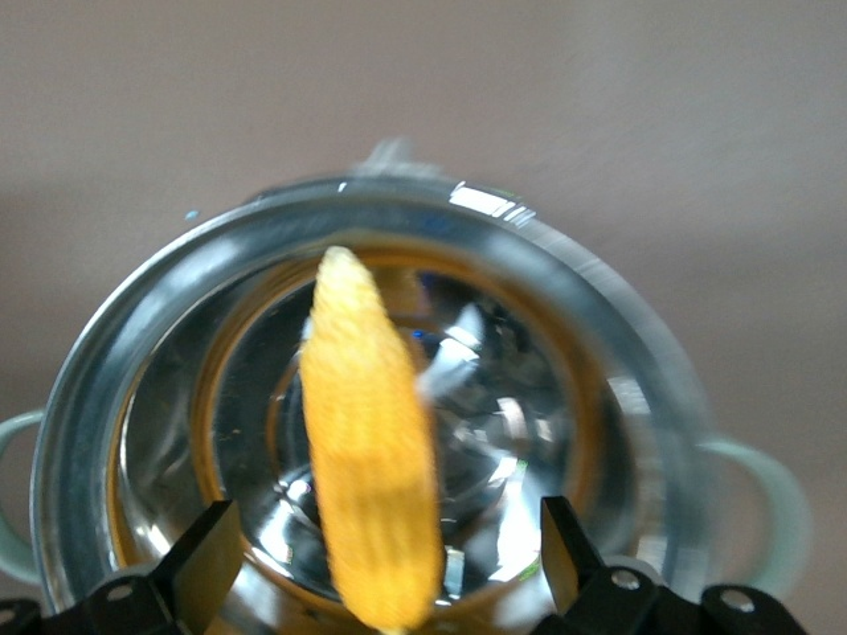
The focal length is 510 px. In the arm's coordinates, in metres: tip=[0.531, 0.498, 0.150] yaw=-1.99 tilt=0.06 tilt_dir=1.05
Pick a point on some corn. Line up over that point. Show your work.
Corn: pixel (372, 446)
Going straight down, the gripper lands at: (401, 472)
Error right in the image ~ -0.010 m
Error up in the image ~ 0.012 m
Image right, in the arm's axes = (cos(yaw), sin(yaw)) = (cos(-1.99), sin(-1.99)) = (-0.407, -0.913)
Image up, in the arm's axes = (-sin(yaw), cos(yaw)) = (0.913, -0.407)
Move = error right * image right + error up * image up = -0.010 * (-0.407, -0.913) + 0.012 * (0.913, -0.407) = (0.015, 0.004) m
Goal = tip + move = (0.531, 0.498) + (0.015, 0.004) = (0.546, 0.502) m
Length of the move = sqrt(0.015**2 + 0.004**2) = 0.016 m
Already lined up (within 0.02 m)? 0.016 < 0.02, so yes
